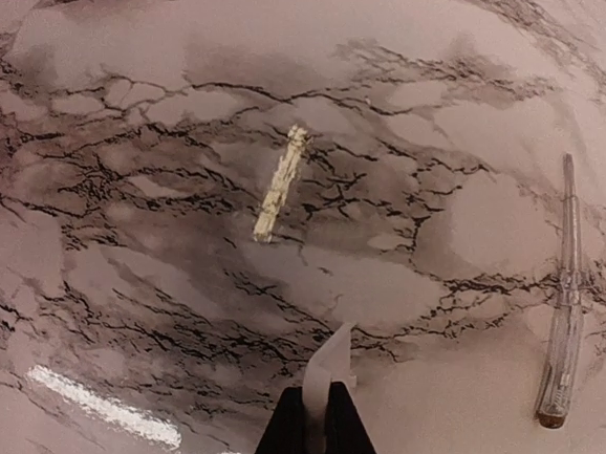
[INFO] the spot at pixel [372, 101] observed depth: 13.3 centimeters.
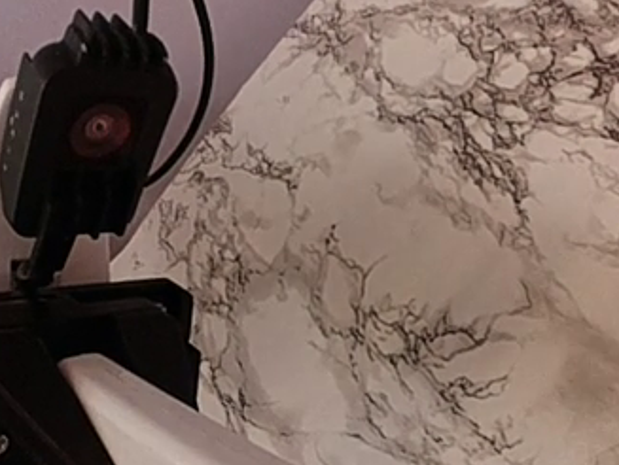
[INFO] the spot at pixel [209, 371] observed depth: 43.5 centimeters.
